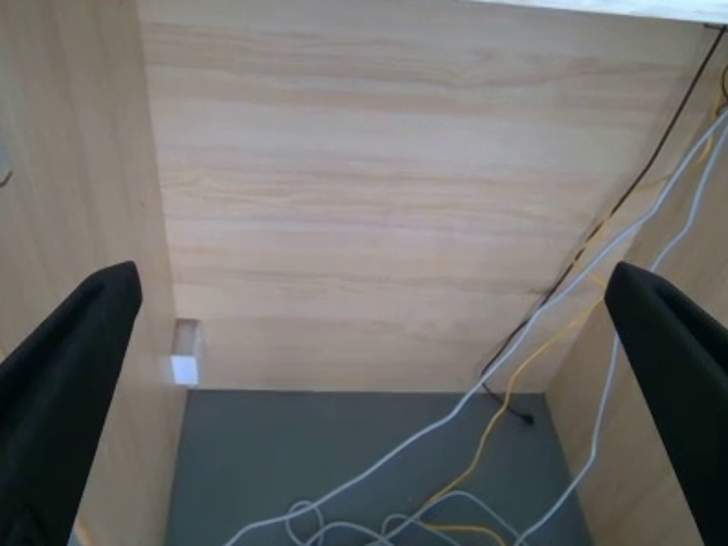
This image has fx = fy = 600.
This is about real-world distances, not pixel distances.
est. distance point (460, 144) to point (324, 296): 34.0 centimetres
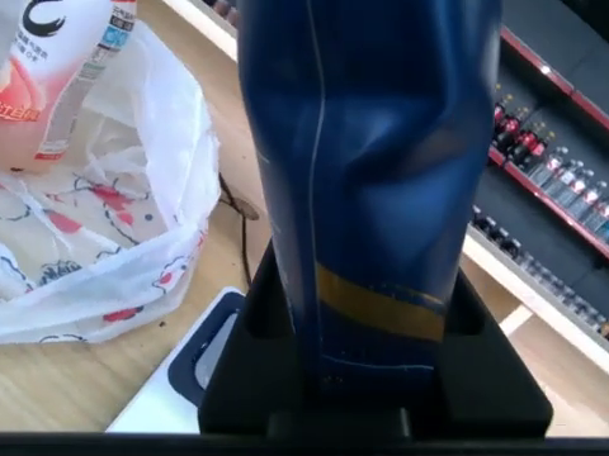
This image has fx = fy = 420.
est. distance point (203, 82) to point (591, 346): 59.6 centimetres
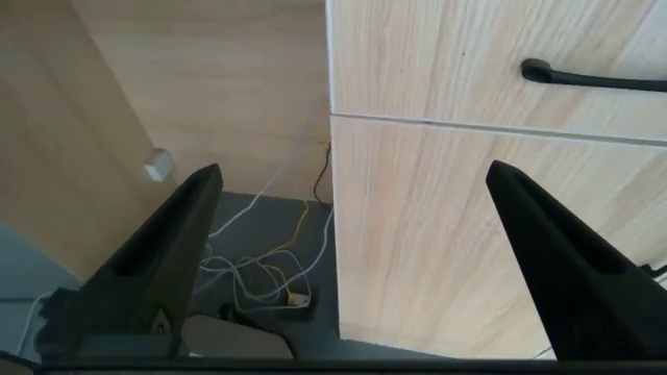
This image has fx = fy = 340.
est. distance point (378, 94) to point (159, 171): 110.1 centimetres
